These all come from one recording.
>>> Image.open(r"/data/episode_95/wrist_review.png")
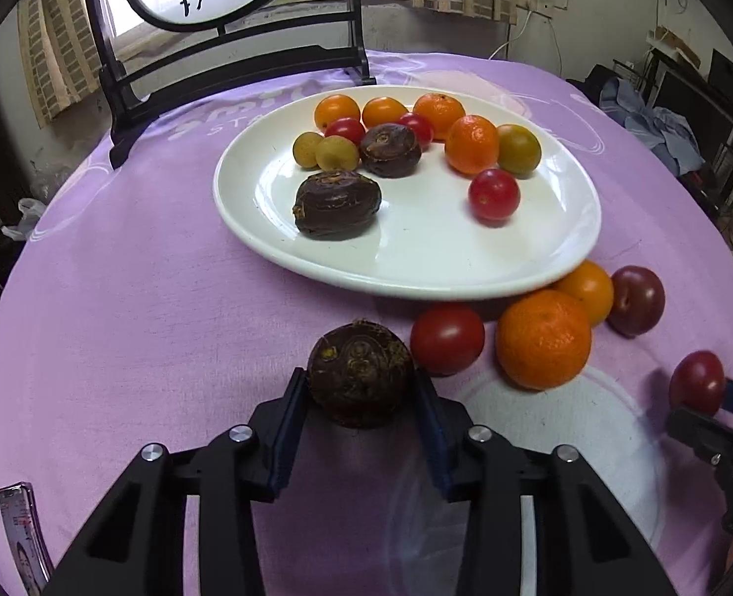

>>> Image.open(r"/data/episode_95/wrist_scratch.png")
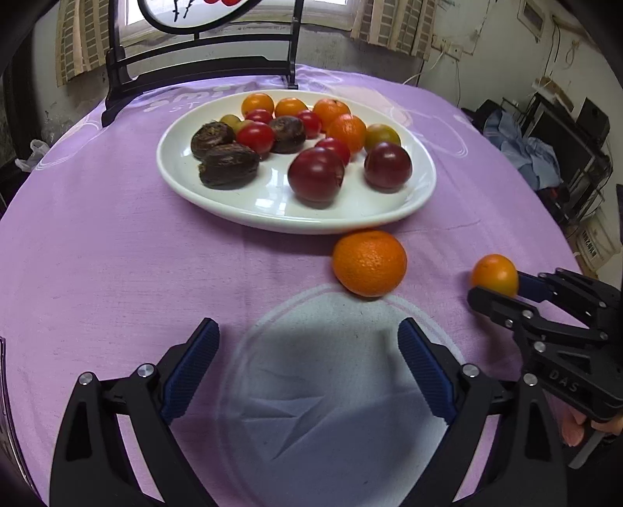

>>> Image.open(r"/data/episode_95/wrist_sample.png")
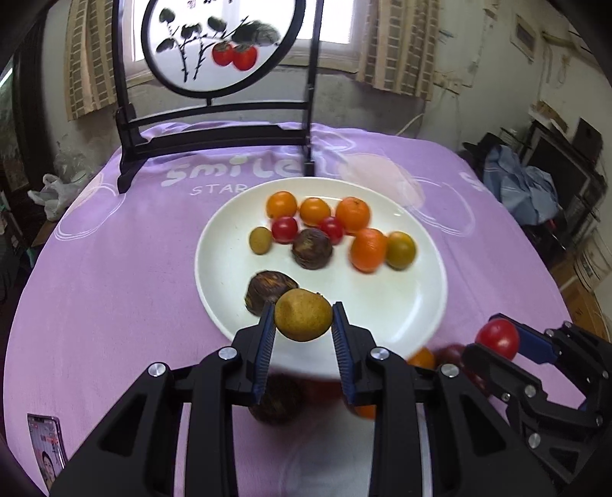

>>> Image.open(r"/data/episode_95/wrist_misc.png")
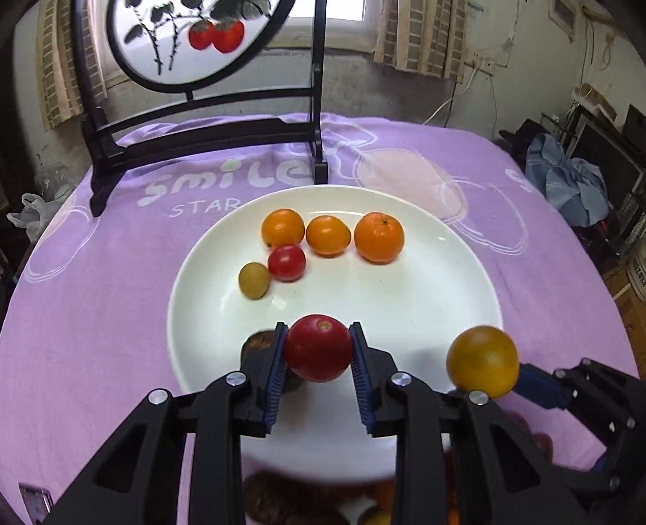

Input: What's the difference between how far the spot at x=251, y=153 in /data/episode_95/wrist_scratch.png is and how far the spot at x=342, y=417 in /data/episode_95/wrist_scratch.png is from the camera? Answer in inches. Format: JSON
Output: {"answer_in": 2.5}
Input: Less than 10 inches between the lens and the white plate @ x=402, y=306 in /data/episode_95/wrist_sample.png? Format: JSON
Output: {"answer": true}
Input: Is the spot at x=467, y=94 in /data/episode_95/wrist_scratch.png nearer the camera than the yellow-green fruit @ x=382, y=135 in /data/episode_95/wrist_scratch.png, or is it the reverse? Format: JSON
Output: {"answer": "yellow-green fruit @ x=382, y=135 in /data/episode_95/wrist_scratch.png"}
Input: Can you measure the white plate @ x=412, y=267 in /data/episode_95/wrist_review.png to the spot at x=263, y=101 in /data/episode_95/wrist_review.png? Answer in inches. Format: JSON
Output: {"answer_in": 12.1}
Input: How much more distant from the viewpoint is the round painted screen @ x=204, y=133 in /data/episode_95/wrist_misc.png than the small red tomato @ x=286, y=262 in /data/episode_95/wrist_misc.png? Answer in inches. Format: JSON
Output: {"answer_in": 4.3}
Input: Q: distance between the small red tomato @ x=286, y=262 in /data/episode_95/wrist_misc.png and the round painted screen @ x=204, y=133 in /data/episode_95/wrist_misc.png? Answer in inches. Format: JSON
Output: {"answer_in": 10.1}
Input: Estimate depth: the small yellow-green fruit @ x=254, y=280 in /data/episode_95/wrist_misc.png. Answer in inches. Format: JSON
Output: {"answer_in": 7.4}
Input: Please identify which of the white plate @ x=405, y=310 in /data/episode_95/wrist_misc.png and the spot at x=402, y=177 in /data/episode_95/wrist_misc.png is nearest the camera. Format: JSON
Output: {"answer": "white plate @ x=405, y=310 in /data/episode_95/wrist_misc.png"}
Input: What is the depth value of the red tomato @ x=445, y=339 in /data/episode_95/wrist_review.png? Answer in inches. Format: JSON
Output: {"answer_in": 4.4}
